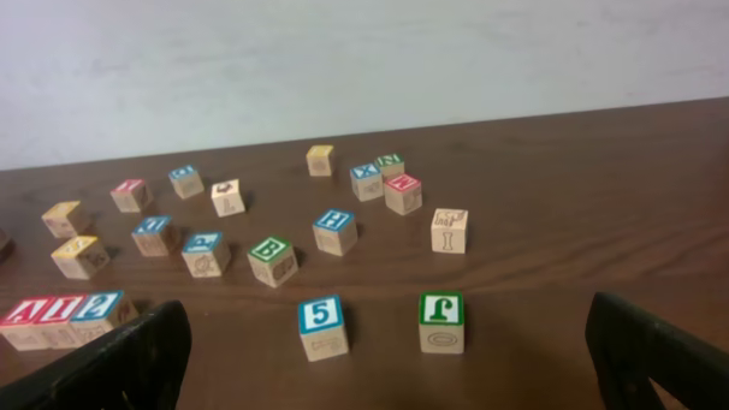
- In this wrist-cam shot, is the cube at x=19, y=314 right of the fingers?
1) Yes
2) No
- 2
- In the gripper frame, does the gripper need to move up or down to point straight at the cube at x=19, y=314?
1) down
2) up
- 1
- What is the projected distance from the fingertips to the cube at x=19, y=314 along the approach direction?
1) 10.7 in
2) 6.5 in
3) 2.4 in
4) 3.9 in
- 2
